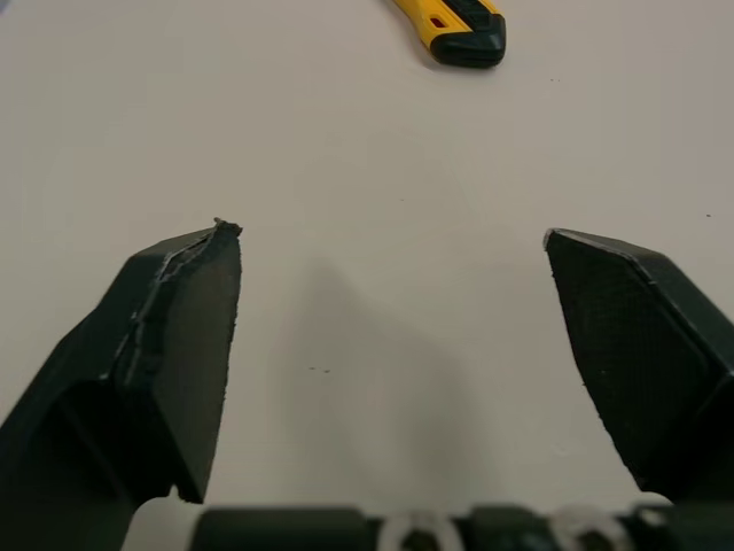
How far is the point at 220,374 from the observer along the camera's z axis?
0.260 feet

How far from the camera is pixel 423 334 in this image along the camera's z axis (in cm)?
13.4

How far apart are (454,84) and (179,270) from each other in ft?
0.595

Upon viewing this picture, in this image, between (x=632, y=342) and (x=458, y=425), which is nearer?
(x=632, y=342)

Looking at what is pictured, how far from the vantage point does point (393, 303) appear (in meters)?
0.141

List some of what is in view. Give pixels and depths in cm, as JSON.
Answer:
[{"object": "knife", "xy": [459, 23], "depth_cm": 22.8}]

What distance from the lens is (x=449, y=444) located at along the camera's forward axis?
0.381ft

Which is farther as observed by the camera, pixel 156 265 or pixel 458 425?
pixel 458 425

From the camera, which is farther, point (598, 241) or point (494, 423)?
point (494, 423)

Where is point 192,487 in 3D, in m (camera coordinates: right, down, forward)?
(-0.026, 0.031, 0.065)

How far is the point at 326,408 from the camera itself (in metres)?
0.123

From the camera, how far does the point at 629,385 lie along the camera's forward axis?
0.227ft

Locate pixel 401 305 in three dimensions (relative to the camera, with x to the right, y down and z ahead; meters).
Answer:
(0.011, 0.010, 0.140)

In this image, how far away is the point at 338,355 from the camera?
0.132 metres

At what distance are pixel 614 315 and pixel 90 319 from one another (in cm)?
7.8

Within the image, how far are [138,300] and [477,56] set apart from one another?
0.669ft

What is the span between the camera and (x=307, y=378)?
127 millimetres
